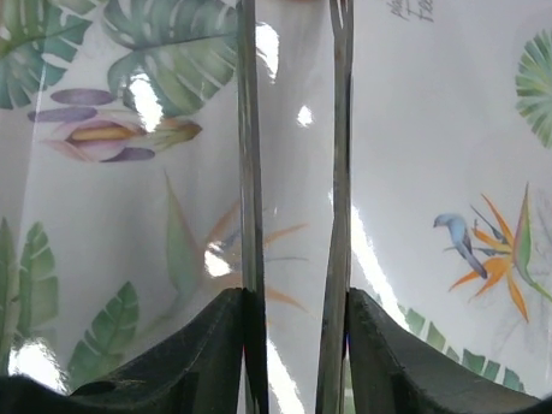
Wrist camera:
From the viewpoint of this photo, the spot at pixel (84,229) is 19cm away.
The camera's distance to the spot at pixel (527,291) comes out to 25cm.
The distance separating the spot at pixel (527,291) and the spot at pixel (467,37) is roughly 14cm.
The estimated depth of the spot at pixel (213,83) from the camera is 21cm.
